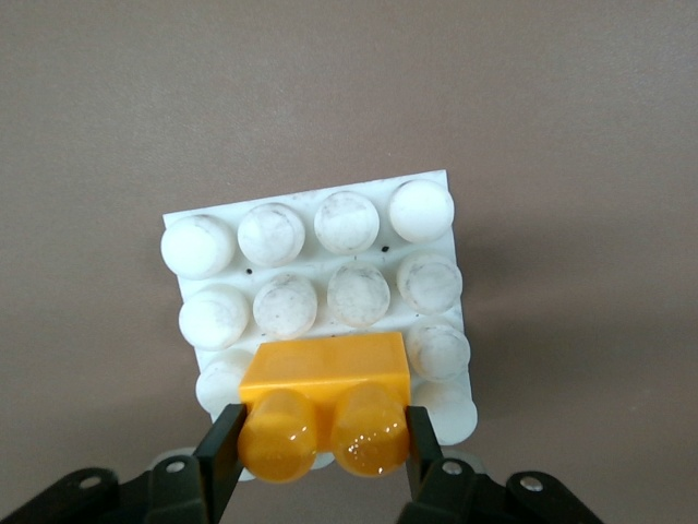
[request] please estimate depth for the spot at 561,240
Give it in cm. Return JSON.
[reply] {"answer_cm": 20.3}
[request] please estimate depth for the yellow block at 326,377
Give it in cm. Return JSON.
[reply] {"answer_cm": 15.3}
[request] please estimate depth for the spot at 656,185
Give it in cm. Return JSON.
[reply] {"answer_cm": 19.9}
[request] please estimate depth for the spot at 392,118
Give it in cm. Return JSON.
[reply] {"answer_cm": 18.8}
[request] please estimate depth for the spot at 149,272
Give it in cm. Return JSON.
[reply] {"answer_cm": 19.8}
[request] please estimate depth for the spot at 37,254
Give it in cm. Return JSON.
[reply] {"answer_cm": 19.4}
